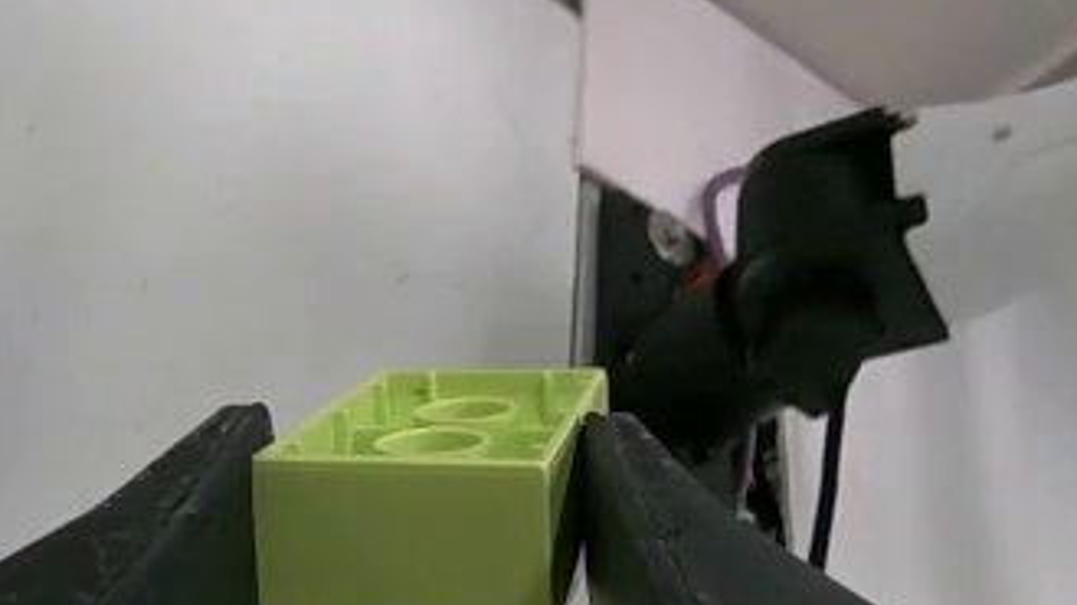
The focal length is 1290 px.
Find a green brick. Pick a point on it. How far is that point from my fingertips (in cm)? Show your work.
Where the fingertips would meet: at (420, 436), depth ≈ 14.9 cm
Green brick: at (414, 498), depth ≈ 12.6 cm
Ahead = object depth − fingertip depth = 12.6 − 14.9 = -2.3 cm
Right of the fingertips ≈ 0.0 cm
Down from the fingertips ≈ 0.4 cm
Straight-line distance = √(ahead² + right² + down²) = √((-2.3)² + 0.0² + 0.4²) = 2.3 cm
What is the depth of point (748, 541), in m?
0.100
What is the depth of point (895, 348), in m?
0.458
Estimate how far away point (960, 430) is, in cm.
70.4
